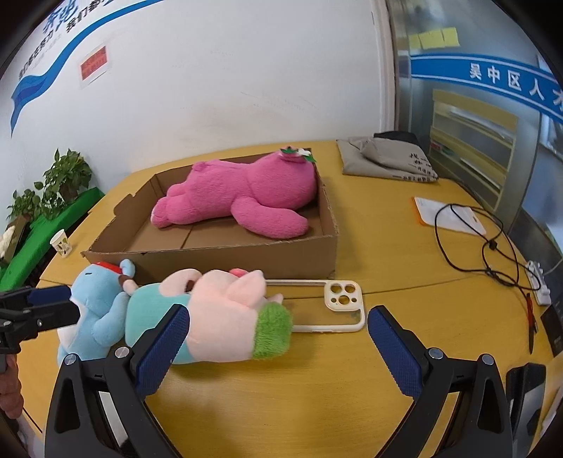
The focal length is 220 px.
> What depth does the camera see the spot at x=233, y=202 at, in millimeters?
387 millimeters.
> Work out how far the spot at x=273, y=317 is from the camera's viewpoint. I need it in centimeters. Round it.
19 centimeters.
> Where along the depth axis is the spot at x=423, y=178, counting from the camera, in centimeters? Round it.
48 centimeters.
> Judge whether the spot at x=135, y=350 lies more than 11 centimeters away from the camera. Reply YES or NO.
NO.
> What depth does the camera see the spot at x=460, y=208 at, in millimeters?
377 millimeters.
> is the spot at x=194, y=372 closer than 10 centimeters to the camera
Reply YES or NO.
NO.
